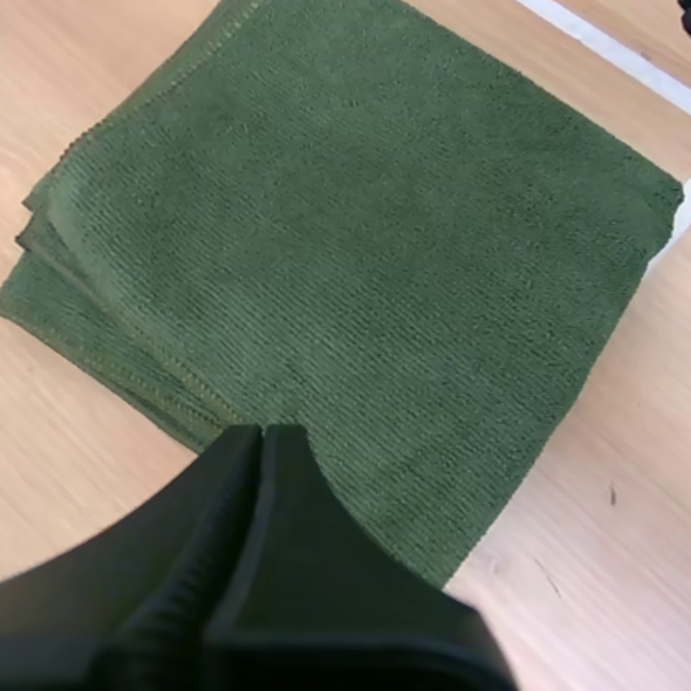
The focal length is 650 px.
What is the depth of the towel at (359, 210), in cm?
24.6
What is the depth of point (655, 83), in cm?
28.2
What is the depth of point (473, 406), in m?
0.207
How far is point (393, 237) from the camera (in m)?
0.225
